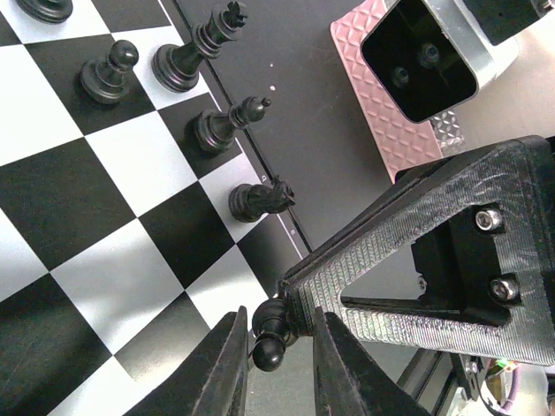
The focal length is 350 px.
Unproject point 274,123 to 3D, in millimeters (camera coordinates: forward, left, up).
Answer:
(216, 2, 53)

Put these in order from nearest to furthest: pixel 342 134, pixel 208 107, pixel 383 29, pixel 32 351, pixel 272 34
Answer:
pixel 32 351 < pixel 383 29 < pixel 208 107 < pixel 272 34 < pixel 342 134

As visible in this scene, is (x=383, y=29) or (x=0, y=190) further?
(x=383, y=29)

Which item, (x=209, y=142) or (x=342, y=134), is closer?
(x=209, y=142)

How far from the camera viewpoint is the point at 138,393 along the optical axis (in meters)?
0.108

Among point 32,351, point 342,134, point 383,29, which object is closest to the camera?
point 32,351

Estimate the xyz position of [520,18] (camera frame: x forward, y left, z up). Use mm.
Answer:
(103, -73, 57)

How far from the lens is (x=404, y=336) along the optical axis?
9.9 centimetres

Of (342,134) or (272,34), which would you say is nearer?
(272,34)

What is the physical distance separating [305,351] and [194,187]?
4.37 inches

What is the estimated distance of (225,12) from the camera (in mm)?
117

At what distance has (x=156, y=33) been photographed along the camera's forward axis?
0.474ft

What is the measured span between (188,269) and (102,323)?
35 mm

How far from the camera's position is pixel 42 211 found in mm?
100

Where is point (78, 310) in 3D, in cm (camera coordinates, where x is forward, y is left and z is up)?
(10.1, 5.8, -3.0)

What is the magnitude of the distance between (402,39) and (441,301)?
3.79 inches

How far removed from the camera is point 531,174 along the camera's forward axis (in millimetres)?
92

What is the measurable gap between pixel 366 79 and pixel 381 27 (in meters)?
0.180

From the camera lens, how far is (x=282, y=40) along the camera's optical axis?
24.4 cm

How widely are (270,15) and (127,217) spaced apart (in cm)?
19.0

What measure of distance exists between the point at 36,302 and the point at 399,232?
0.102 meters

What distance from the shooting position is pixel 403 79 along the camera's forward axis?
13.6 centimetres

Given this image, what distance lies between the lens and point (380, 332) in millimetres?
99
